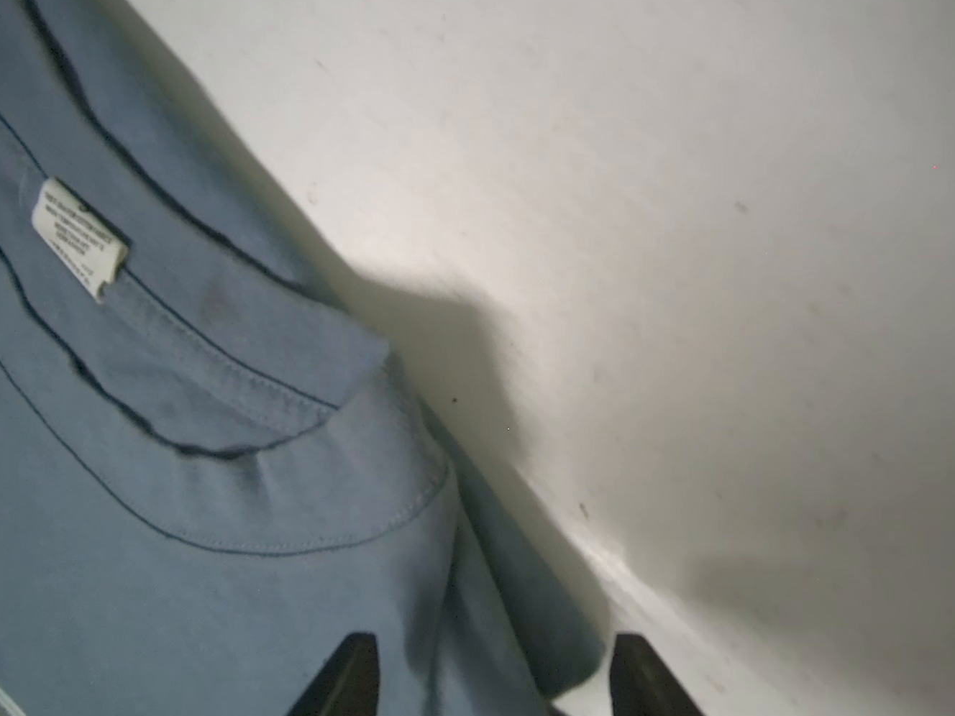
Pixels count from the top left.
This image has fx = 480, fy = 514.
**in gripper-cam coordinates, is the sticker at x=65, y=223 an up move or a down move?**
up

**Looking at the image, is the sticker at x=65, y=223 situated on the gripper's left or right?**
left

**How far ahead along the tool axis is the sticker at x=65, y=223 from the TCP? In centimetres, please.**
about 6.2 centimetres

